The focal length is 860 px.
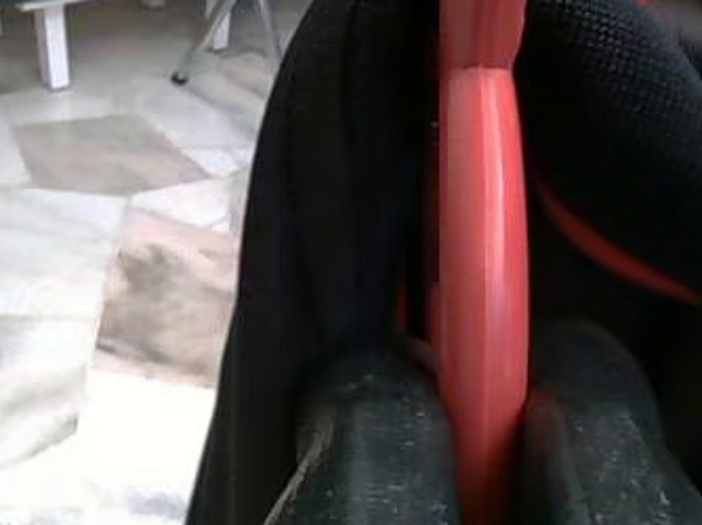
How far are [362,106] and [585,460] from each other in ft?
0.16

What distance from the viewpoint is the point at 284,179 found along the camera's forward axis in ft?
0.33

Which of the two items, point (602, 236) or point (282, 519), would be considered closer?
point (282, 519)

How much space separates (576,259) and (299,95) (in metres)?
0.04

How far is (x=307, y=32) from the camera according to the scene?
0.10 metres

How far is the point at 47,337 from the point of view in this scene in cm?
116.1

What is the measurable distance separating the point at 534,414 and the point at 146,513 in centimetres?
96.9

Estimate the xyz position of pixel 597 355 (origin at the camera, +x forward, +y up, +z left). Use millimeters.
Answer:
(85, -10, -25)

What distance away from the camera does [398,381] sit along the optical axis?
0.270ft

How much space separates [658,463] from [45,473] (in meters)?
1.03

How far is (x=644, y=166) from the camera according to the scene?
94 millimetres

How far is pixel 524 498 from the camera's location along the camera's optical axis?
70 mm

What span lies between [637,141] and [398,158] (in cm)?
2.7

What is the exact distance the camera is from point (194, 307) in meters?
1.25

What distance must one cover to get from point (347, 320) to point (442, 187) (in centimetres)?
1.9

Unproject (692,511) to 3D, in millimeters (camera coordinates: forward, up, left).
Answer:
(62, -19, -26)

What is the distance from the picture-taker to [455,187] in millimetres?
84

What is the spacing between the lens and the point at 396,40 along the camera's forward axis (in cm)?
9.5

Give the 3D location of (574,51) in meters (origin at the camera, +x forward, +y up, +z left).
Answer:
(0.091, 0.023, -0.024)

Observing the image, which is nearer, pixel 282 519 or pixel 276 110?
pixel 282 519
